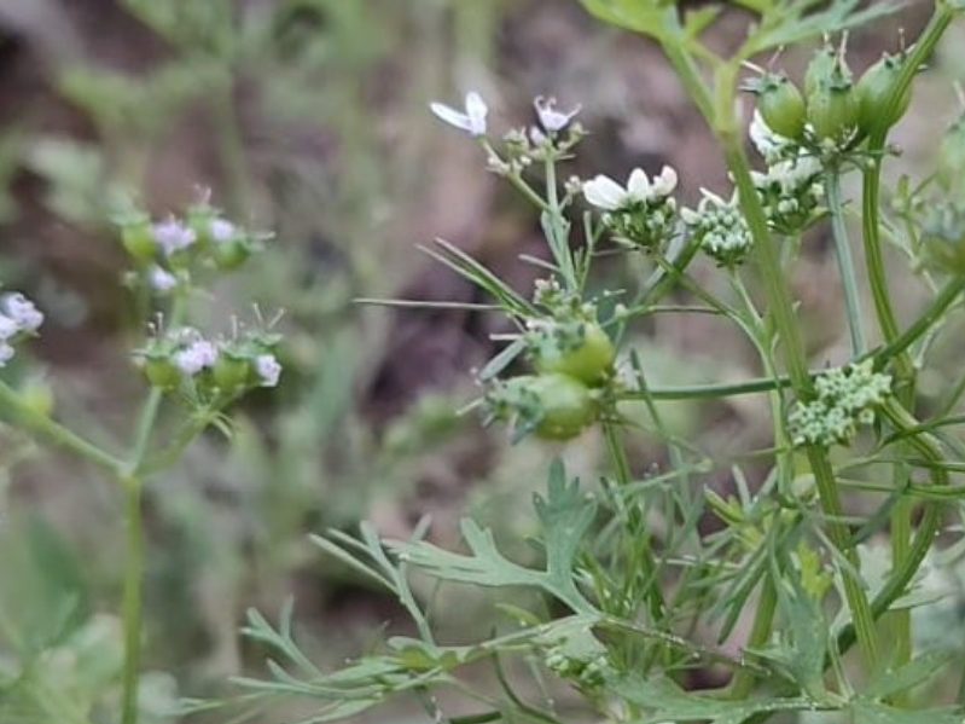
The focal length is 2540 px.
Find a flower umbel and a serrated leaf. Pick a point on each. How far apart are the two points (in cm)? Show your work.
Flower umbel: pixel (839, 405), depth ≈ 16.6 cm
Serrated leaf: pixel (505, 572), depth ≈ 17.7 cm
Difference in the image plane ≈ 2.6 cm
Depth difference = 17.7 - 16.6 = 1.1 cm
Straight-line distance = sqrt(difference in the image plane^2 + depth difference^2) = sqrt(2.6^2 + 1.1^2) = 2.8 cm
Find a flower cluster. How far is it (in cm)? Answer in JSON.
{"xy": [184, 244], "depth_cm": 21.2}
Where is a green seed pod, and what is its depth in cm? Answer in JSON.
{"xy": [831, 97], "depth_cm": 17.0}
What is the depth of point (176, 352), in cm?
19.9
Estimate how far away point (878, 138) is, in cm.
17.2
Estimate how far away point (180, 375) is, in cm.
20.0
